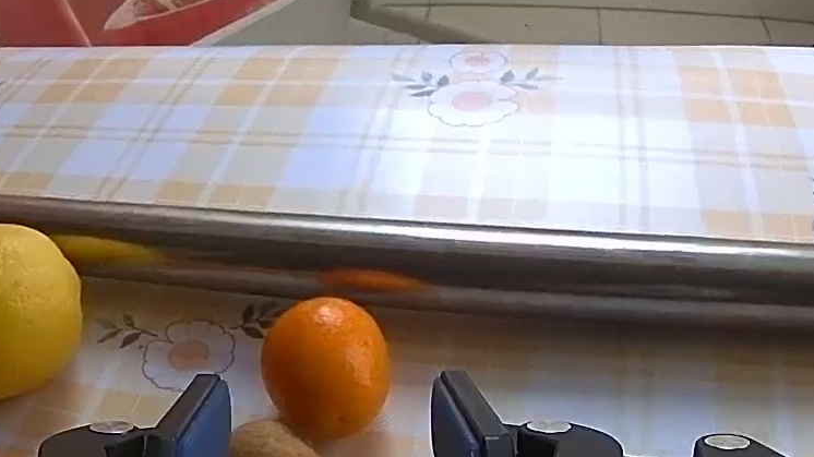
Tell me if the orange located at 322,364 would slide into a 18 mm opening without touching the sides. Yes or no? -> no
How far back from the lens is the orange located at 322,364 (millimeters)? -> 214 mm
